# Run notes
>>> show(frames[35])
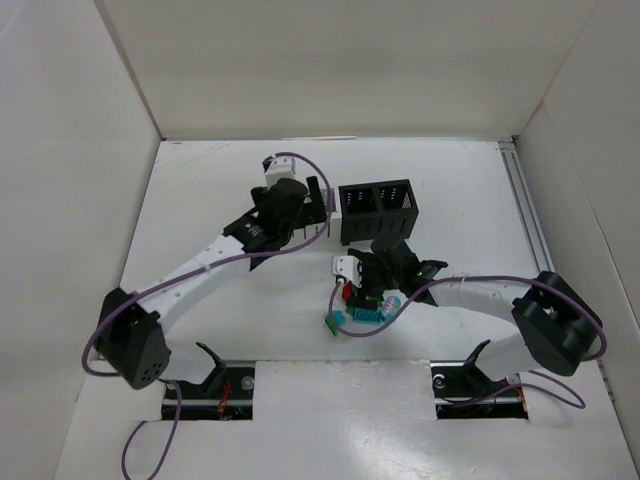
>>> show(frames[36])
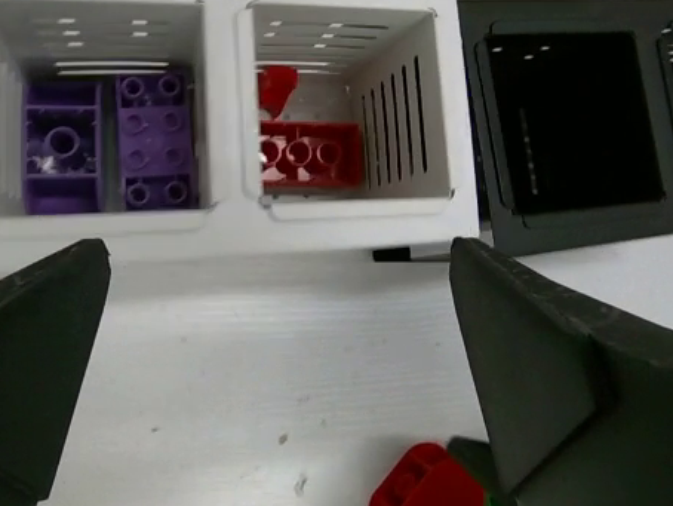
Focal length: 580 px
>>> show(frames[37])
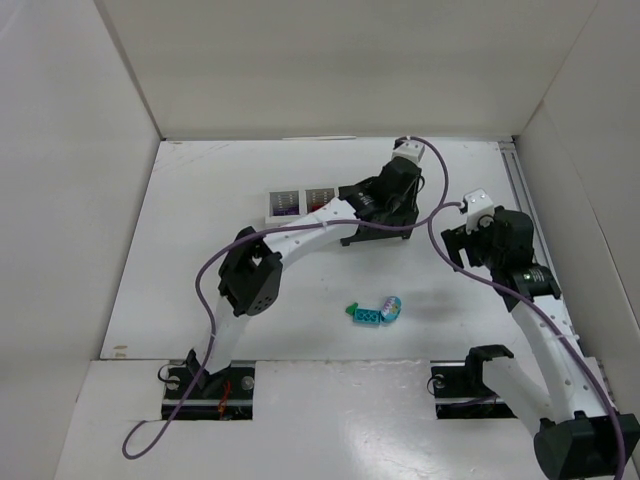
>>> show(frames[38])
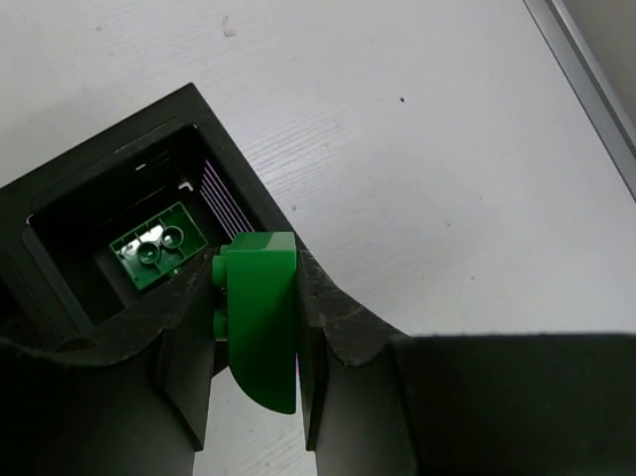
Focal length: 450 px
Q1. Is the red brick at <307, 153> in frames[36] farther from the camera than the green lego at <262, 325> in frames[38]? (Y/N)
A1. Y.

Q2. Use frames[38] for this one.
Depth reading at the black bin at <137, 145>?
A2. 182 millimetres.

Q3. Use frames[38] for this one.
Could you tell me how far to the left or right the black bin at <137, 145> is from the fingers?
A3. Left: 49 millimetres.

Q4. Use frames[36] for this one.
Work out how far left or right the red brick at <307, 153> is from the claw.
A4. Right: 11 millimetres.

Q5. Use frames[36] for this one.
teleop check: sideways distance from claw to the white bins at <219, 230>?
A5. Left: 21 millimetres.

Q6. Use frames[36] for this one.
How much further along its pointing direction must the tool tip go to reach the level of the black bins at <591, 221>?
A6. 55 millimetres.

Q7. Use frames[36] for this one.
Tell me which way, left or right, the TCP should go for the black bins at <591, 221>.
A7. Right.

